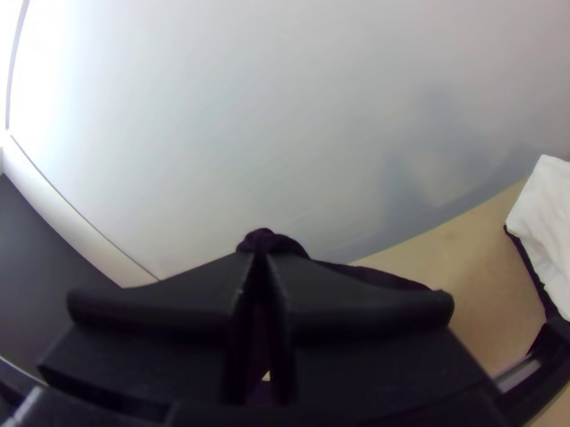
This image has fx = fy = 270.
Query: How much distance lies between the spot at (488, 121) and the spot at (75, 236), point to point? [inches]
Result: The straight-line distance between the spot at (488, 121) and the spot at (75, 236) is 73.5 inches.
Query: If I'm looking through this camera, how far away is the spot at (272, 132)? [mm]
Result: The spot at (272, 132) is at a depth of 572 millimetres.
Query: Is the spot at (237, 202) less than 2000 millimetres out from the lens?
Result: yep
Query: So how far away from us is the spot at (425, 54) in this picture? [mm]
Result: From the lens, the spot at (425, 54) is about 392 millimetres away.
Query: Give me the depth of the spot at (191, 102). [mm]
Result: From the viewpoint of this photo, the spot at (191, 102) is 549 millimetres away.
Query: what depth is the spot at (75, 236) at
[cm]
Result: The distance between the lens and the spot at (75, 236) is 123.6 centimetres.
